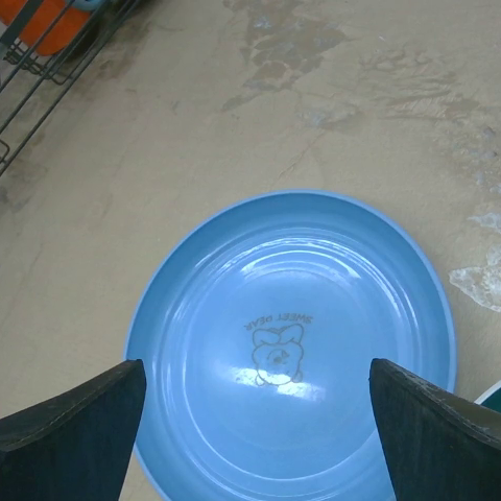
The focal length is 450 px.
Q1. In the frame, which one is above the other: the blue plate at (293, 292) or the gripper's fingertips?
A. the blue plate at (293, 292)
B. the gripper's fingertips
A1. A

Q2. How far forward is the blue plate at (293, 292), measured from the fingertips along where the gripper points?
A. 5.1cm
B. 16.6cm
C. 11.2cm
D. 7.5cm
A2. C

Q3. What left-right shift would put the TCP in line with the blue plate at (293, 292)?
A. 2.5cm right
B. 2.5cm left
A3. A

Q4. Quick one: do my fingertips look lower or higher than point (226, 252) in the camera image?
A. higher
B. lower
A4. B

